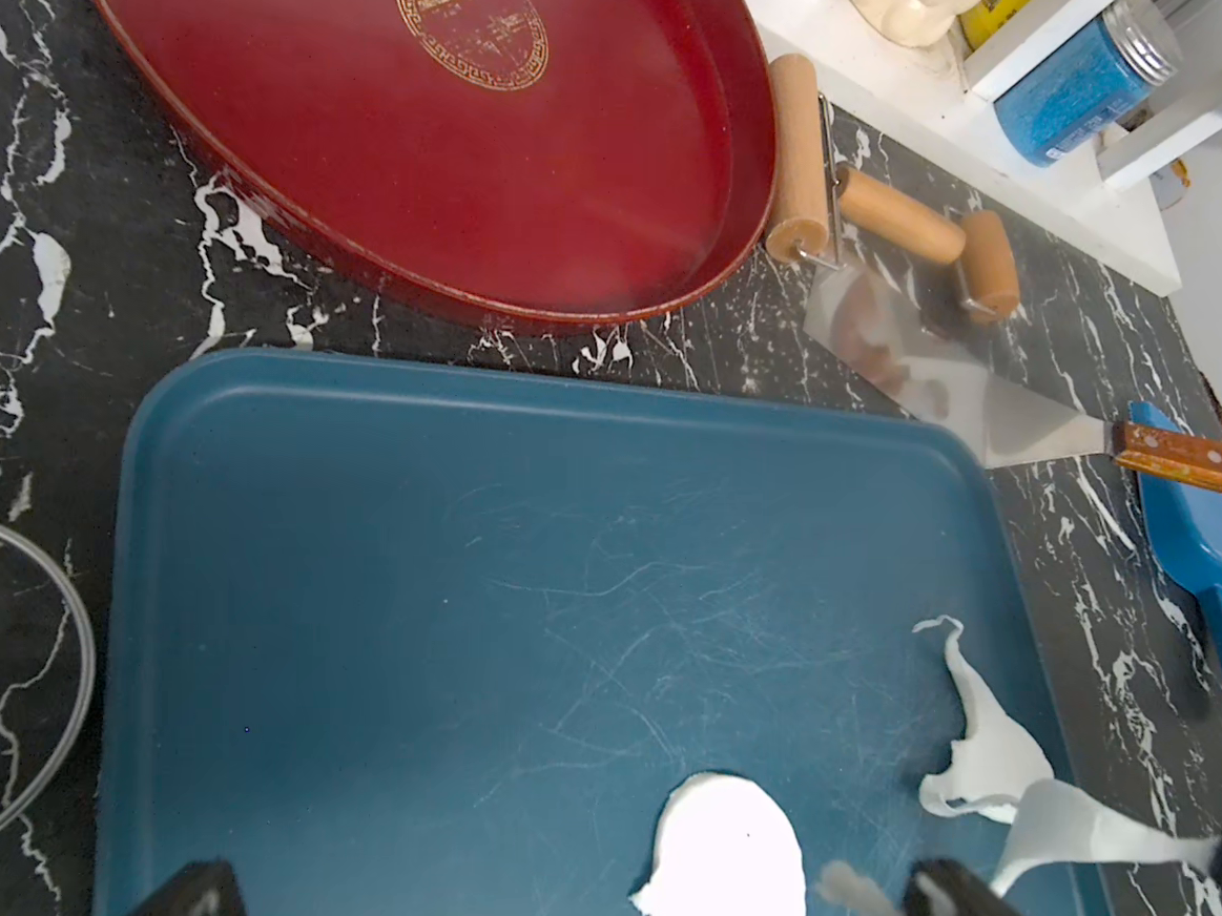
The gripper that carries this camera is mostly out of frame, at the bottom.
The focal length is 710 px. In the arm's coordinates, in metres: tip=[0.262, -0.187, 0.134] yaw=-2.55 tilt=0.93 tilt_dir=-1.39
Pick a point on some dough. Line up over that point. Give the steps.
Dough: at (998, 757)
Where the gripper would land: (375, 843)
Gap right in the picture ≈ 0.262 m
Gap up in the picture ≈ 0.023 m
Picture right, in the arm's axes = (cos(yaw), sin(yaw)) = (cos(-2.55), sin(-2.55)) = (-0.830, -0.558)
Picture up, in the arm's axes = (-sin(yaw), cos(yaw)) = (0.558, -0.830)
Move = gap right * picture right + gap up * picture up = 0.262 * (-0.830, -0.558) + 0.023 * (0.558, -0.830) = (-0.205, -0.165) m
Target = tip + move = (0.262, -0.187) + (-0.205, -0.165) = (0.057, -0.352) m
Length of the move = sqrt((-0.205)^2 + (-0.165)^2) = 0.263 m
Lined up before the move (within 0.02 m)? 0.263 >= 0.02, so no
